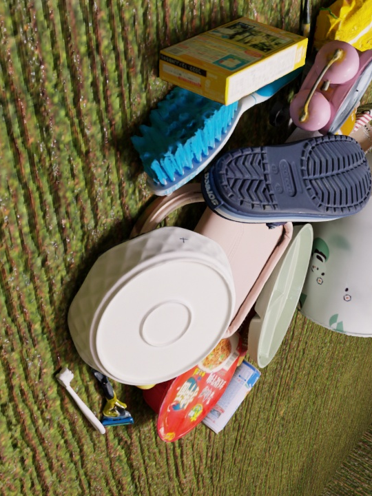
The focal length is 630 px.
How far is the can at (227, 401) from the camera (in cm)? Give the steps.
Opposite edges: (253, 365), (210, 428)
True size ~ 13.7 cm
Size in the image = sqrt((253 - 210)**2 + (428 - 365)**2) = 76 px
Distance = focal length * true size / size in the image = 630 * 13.7 / 76 = 113.6 cm
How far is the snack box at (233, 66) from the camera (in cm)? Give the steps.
Opposite edges: (174, 85), (297, 35)
True size ~ 13.5 cm
Size in the image = sqrt((297 - 174)**2 + (85 - 35)**2) = 133 px
Distance = focal length * true size / size in the image = 630 * 13.5 / 133 = 63.9 cm
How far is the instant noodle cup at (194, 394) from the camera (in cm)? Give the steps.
Opposite edges: (153, 410), (246, 348)
True size ~ 16.5 cm
Size in the image = sqrt((246 - 153)**2 + (410 - 348)**2) = 112 px
Distance = focal length * true size / size in the image = 630 * 16.5 / 112 = 92.8 cm
